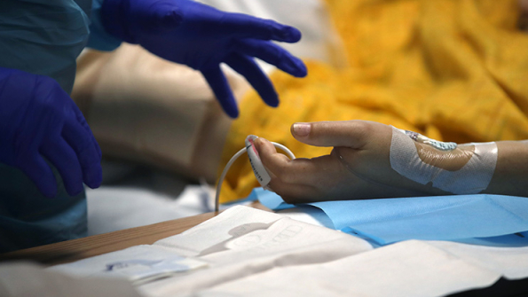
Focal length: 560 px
The span of the medical tape on hand seen at (437,175) along its longest direction is 4.5 inches.
